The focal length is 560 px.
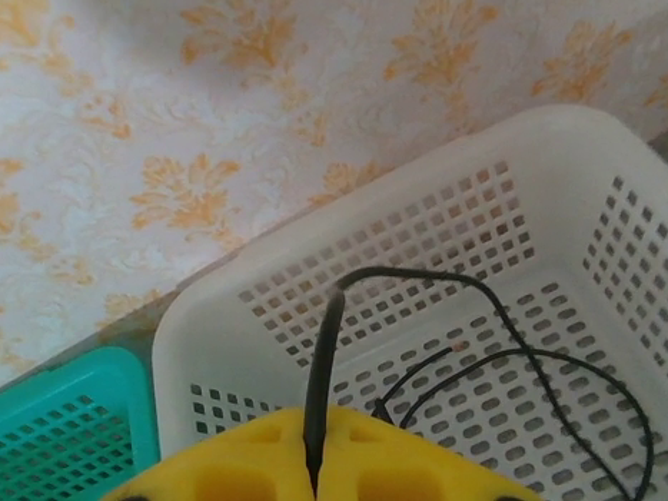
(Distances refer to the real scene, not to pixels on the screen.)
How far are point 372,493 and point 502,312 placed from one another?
0.286 m

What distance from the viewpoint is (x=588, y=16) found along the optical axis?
0.278 metres

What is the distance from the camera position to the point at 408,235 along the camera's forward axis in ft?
1.031

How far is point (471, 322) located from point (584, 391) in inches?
2.87

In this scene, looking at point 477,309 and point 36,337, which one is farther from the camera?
point 477,309

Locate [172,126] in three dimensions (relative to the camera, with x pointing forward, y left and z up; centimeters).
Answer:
(24.1, 7.1, 5.4)

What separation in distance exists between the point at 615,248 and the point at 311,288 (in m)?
0.163

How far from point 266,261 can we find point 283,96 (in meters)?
0.094

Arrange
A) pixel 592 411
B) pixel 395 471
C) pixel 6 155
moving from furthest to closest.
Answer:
pixel 592 411
pixel 6 155
pixel 395 471

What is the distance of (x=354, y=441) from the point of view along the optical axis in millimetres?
80

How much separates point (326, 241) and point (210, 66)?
0.115 metres

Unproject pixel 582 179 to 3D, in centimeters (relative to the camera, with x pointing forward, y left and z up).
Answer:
(28.5, -12.7, 3.6)

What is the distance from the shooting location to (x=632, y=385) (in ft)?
0.981

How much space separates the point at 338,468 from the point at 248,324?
10.25 inches

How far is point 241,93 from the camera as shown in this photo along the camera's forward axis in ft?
0.789

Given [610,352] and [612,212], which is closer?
[612,212]

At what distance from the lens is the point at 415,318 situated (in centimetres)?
35.3

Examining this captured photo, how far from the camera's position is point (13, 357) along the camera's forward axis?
0.315 m

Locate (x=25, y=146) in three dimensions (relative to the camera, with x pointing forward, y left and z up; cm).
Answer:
(22.2, 12.6, 4.2)

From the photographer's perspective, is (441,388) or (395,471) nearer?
(395,471)

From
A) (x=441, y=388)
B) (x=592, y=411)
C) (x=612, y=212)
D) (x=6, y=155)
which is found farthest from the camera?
(x=441, y=388)

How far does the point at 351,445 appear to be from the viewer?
0.254 ft

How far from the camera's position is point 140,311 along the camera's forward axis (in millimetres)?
324
